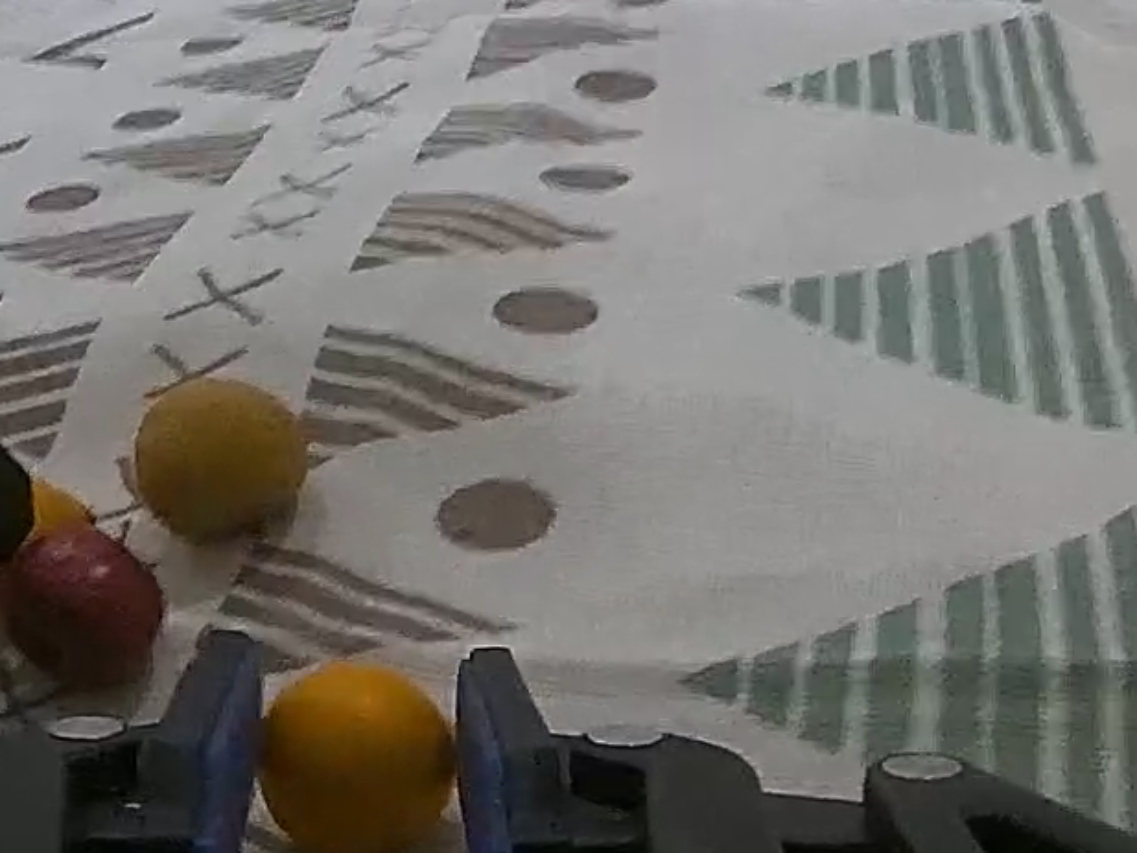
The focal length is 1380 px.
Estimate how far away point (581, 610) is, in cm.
19.5
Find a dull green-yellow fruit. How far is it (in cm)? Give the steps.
Position in the image: (225, 452)
Endpoints: (133, 459), (306, 459)
Span in the image = 306 - 133 = 173 px
Physical span ≈ 2.8 cm
Depth = focal length · physical span / span in the image = 1380 · 2.8 / 173 = 22.3 cm
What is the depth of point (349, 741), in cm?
12.8
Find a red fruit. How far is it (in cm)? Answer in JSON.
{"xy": [82, 603], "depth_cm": 19.4}
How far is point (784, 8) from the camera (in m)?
0.338
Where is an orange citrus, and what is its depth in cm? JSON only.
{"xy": [358, 752], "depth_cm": 12.8}
